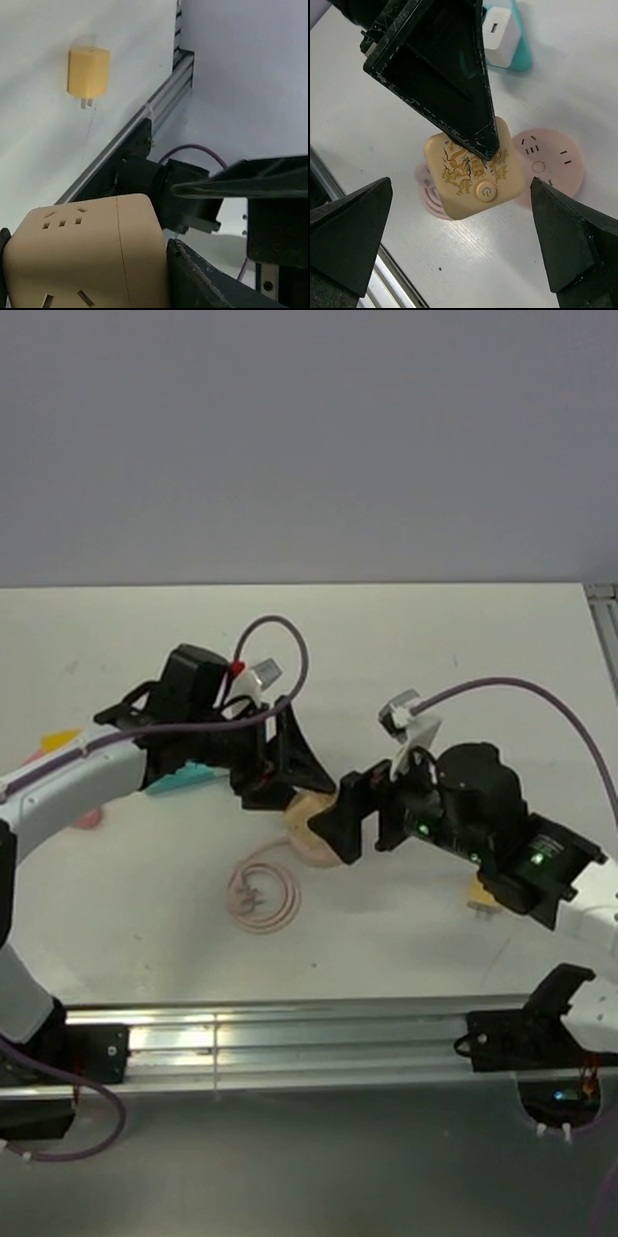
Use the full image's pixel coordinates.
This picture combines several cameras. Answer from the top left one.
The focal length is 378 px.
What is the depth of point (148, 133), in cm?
58.5
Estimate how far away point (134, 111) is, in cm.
53.8
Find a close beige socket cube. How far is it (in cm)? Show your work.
Pixel: (89, 293)
Edge pixels: (10, 296), (166, 277)
Span in the image = sqrt((166 - 10)**2 + (296 - 277)**2) = 157 px
True span ~ 5.4 cm
Distance from the camera = focal length * true span / span in the image = 378 * 5.4 / 157 = 13.0 cm
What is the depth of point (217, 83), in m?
0.695
